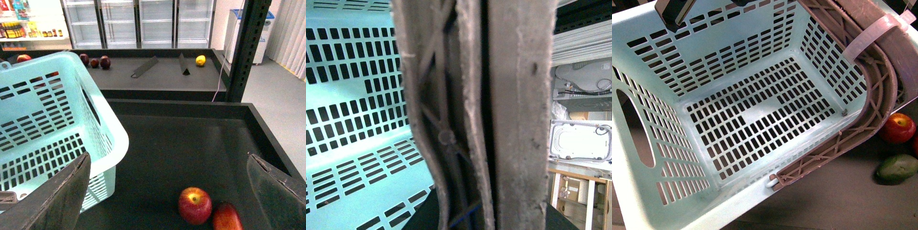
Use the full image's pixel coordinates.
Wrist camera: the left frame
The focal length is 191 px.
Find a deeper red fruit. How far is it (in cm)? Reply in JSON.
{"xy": [227, 217], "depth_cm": 42.8}
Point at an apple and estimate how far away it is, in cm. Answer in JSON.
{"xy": [194, 205], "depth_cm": 44.5}
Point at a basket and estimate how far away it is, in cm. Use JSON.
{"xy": [47, 110], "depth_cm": 42.2}
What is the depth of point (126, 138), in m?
0.244
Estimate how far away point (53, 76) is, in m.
0.399
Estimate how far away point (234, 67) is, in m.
0.769
